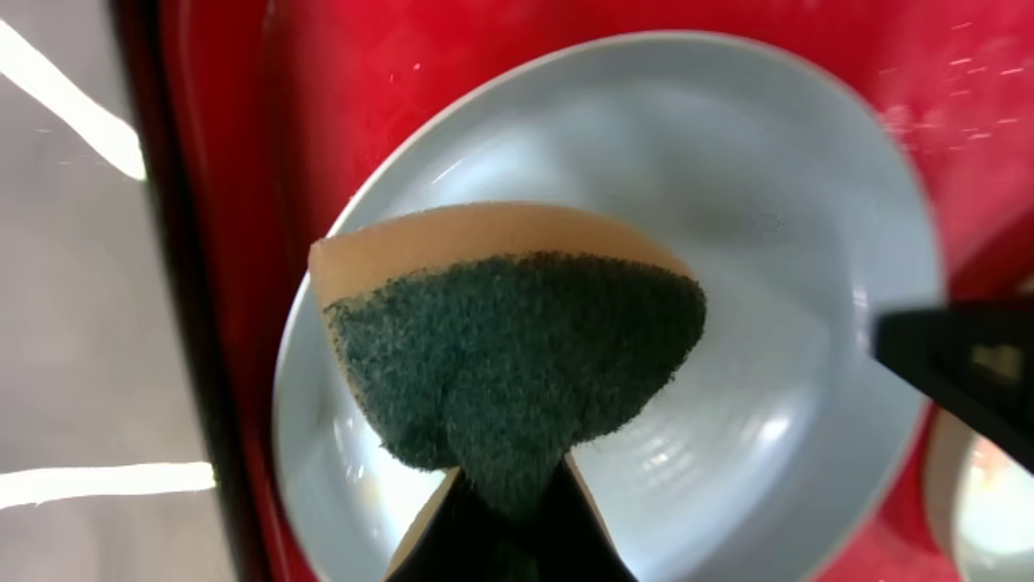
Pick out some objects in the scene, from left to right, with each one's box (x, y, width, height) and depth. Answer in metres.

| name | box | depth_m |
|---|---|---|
| red tray | [163, 0, 871, 582] | 0.116 |
| white plate | [275, 32, 665, 550] | 0.154 |
| white plate | [923, 411, 111, 171] | 0.220 |

